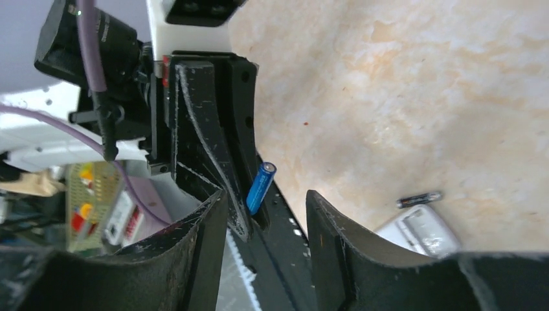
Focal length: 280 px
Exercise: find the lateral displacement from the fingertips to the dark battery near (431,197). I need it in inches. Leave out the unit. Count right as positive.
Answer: 6.2
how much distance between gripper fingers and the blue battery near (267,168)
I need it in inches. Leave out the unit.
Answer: 1.0
